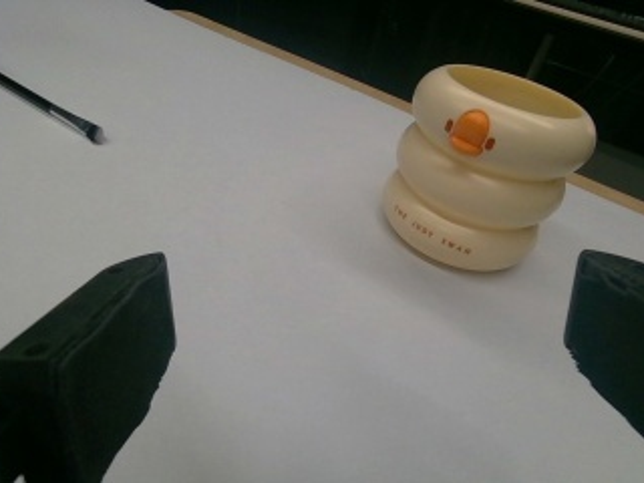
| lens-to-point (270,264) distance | 240 millimeters |
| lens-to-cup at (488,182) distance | 227 millimeters |
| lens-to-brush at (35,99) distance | 326 millimeters |
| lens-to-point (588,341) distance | 80 millimeters |
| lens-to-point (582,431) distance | 192 millimeters |
